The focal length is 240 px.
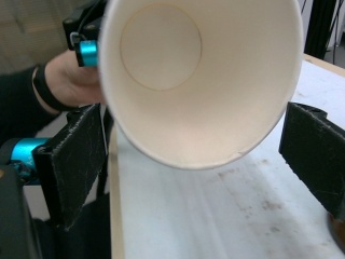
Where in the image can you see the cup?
[200, 81]

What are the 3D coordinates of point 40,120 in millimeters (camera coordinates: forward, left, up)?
(333, 188, 13)

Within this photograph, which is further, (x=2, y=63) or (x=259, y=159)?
(x=2, y=63)

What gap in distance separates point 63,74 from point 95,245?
23.7 cm

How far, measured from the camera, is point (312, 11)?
1.24m

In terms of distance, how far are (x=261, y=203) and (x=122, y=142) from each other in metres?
0.25

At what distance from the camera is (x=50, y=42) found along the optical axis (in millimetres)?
2019

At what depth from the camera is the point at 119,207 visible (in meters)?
0.30

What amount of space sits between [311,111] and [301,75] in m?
0.53

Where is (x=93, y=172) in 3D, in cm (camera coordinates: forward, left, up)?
(9.3, 3.1, -1.7)

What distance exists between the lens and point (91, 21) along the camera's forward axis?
0.17 metres

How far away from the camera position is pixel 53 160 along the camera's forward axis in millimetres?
67

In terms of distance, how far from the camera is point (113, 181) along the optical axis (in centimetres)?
34.5

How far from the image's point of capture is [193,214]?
11.09 inches

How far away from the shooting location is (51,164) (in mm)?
67

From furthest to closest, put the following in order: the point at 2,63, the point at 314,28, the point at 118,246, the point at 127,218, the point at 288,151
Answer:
the point at 2,63, the point at 314,28, the point at 127,218, the point at 118,246, the point at 288,151

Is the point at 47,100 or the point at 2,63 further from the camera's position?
the point at 2,63

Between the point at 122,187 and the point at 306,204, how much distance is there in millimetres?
237
